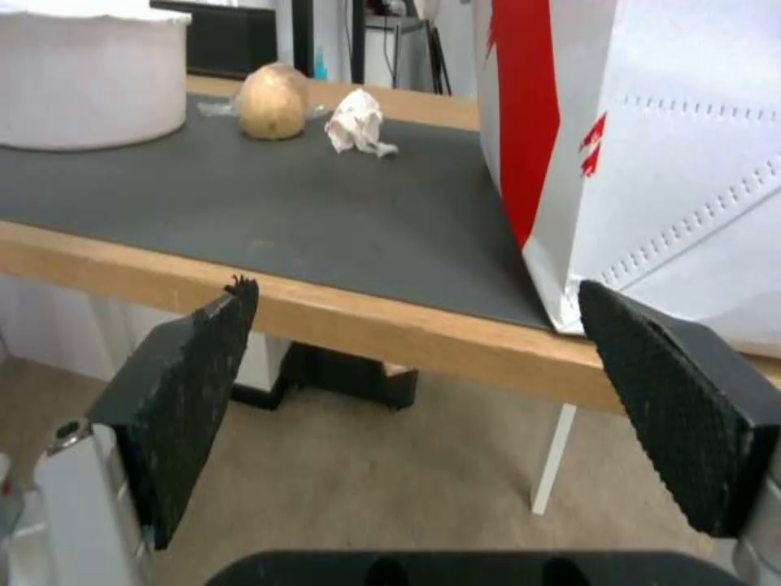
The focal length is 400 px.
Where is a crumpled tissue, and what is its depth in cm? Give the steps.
Position in the image: (355, 123)
Opposite edges: (329, 141), (382, 118)
Apparent size = sqrt((382 - 329)**2 + (141 - 118)**2) = 58 px
True size ~ 6.4 cm
Depth = focal length * true size / apparent size = 400 * 6.4 / 58 = 44.1 cm
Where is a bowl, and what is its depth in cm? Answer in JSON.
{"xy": [90, 76], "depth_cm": 37.1}
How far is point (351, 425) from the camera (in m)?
1.234
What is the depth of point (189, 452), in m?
0.089
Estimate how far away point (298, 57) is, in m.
1.036
